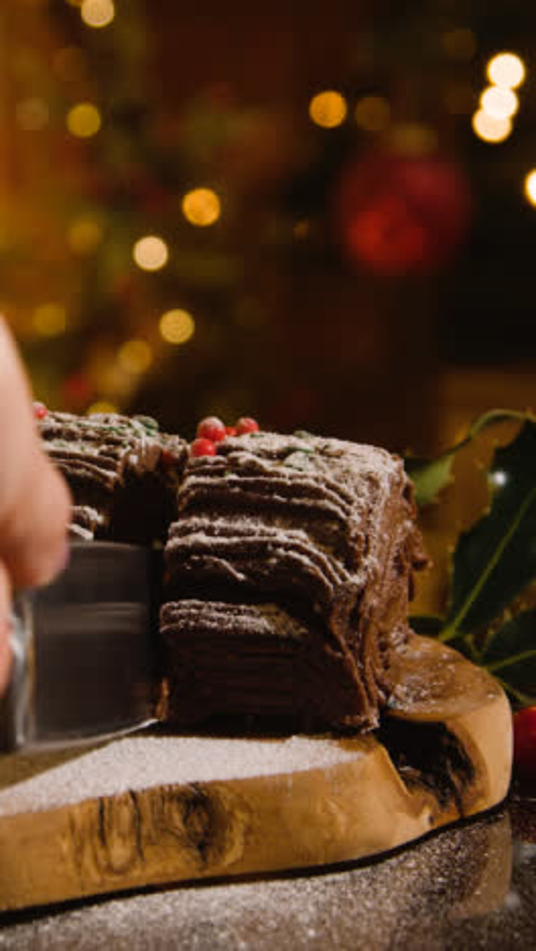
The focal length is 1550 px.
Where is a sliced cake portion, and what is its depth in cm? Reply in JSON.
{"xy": [289, 582], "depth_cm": 47.6}
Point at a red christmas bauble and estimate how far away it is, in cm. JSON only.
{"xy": [403, 212], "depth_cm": 76.1}
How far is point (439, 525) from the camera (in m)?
0.647
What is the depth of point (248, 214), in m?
0.830
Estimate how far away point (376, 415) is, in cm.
92.3
